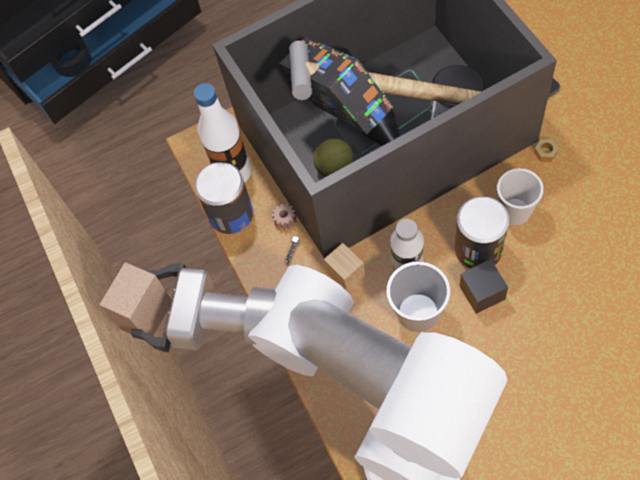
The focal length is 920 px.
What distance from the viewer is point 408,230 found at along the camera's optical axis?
1.31 m

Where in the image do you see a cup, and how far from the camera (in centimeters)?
[519, 194], 144.3 centimeters

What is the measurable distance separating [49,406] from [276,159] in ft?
4.11

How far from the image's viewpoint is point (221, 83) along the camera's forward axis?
2689 mm

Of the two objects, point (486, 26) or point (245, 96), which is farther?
point (486, 26)

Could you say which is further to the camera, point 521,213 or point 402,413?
point 521,213

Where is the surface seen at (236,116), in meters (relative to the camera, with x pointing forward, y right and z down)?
(1.534, -0.139, -0.205)

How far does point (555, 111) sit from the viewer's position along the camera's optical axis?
4.989ft

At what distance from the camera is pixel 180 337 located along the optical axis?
1.25 m

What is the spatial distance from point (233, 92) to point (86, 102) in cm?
140.7

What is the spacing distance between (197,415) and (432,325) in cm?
86.6

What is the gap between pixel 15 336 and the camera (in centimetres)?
240.9

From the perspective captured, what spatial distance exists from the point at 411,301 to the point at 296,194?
238 mm

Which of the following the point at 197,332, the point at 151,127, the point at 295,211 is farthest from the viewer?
the point at 151,127

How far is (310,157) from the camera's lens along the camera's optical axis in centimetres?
152.3

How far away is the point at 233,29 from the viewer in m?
2.77

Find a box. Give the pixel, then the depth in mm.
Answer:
(136,300), 1251 mm

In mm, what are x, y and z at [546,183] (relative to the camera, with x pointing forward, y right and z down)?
(1466, 360, -90)

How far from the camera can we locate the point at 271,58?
1.45 meters
